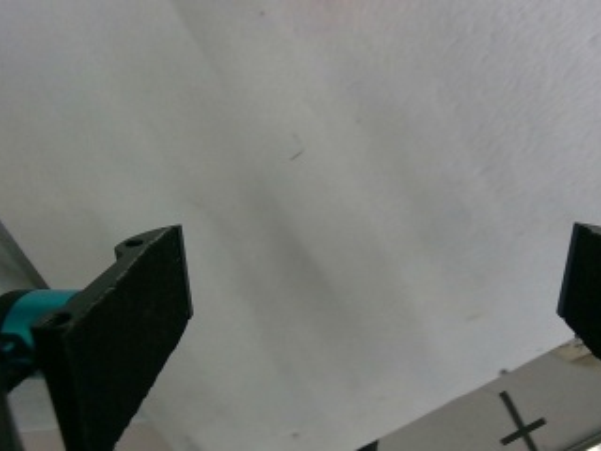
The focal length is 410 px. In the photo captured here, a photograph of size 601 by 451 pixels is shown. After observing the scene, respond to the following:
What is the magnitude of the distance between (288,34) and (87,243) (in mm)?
97

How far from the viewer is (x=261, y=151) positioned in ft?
0.449

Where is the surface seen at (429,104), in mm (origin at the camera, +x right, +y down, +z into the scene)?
(42, -40, 131)

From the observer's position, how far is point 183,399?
0.152 meters

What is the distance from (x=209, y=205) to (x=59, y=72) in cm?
6.4

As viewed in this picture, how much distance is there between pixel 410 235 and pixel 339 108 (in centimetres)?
4.9

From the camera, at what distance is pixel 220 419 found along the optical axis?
0.152 m

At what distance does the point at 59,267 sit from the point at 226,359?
6.6 cm

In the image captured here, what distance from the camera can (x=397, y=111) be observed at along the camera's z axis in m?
0.132

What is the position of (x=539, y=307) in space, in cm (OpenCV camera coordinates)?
(8.6, 2.9, 14.0)

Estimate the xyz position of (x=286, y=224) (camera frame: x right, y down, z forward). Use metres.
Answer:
(-0.004, 0.000, 0.140)

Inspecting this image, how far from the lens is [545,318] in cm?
14.1

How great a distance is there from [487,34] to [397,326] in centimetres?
10.2

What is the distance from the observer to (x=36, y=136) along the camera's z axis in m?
0.141

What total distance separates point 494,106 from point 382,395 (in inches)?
4.29

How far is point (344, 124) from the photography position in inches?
5.27

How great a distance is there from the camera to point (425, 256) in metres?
0.139

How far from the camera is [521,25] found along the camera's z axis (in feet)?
0.411
